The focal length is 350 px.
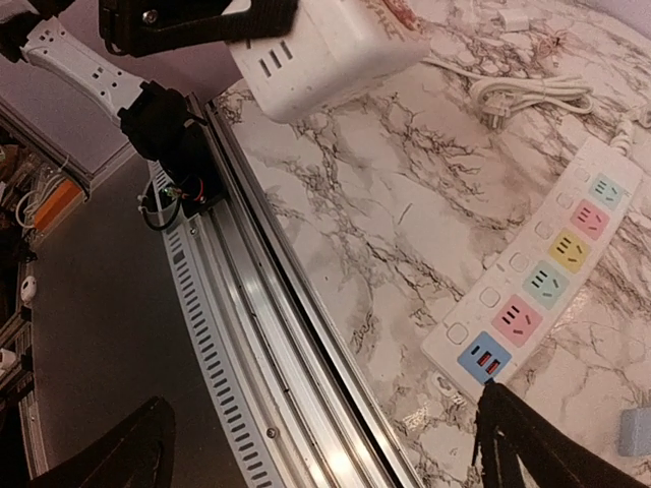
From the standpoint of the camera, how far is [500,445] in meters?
0.079

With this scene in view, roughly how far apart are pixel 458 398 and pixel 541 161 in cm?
26.9

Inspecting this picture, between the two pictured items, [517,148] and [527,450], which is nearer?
[527,450]

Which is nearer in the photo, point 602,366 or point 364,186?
point 602,366

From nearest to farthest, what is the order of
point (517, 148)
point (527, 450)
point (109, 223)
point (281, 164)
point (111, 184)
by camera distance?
1. point (527, 450)
2. point (517, 148)
3. point (281, 164)
4. point (109, 223)
5. point (111, 184)

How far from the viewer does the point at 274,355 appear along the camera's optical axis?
344 millimetres

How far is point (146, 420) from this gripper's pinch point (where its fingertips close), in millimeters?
49

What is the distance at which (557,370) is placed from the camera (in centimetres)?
24.4

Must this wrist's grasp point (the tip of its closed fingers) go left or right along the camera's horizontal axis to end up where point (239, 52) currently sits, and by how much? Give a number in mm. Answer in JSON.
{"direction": "left", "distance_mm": 31}

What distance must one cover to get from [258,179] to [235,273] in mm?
133

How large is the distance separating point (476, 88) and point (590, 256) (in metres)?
0.232

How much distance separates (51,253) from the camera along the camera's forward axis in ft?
1.913

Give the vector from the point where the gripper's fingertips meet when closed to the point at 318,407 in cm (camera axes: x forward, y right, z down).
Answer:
(21.0, 0.0, 10.3)

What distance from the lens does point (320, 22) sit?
9.6cm

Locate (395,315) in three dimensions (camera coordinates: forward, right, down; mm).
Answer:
(320, 73, 70)

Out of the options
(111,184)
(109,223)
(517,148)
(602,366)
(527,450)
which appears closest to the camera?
(527,450)

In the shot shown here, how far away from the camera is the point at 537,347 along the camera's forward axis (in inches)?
9.37

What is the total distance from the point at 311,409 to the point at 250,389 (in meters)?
0.068

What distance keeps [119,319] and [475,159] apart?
0.507 metres

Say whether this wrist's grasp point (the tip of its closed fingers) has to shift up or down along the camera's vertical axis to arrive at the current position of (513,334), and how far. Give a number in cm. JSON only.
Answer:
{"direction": "down", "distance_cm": 2.4}

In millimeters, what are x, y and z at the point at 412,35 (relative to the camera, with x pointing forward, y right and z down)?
(113, 36, -77)

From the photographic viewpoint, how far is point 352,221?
1.250ft

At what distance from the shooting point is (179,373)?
1.206 ft

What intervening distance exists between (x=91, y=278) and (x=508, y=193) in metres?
0.609

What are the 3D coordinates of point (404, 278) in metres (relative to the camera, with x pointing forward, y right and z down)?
(0.333, 0.084, 0.035)

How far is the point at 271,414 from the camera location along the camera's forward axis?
31.3 cm

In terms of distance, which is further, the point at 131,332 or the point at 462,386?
the point at 131,332
